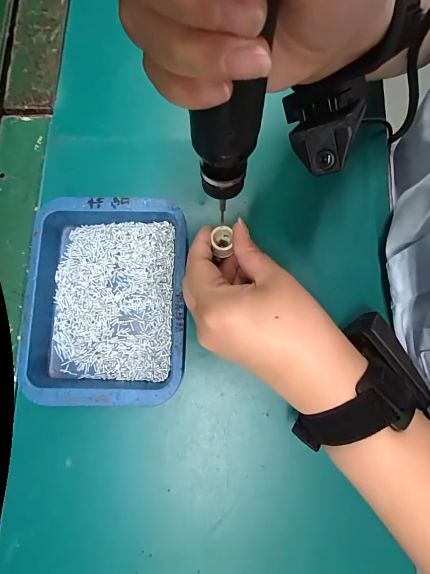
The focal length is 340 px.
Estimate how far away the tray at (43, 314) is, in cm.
26.6
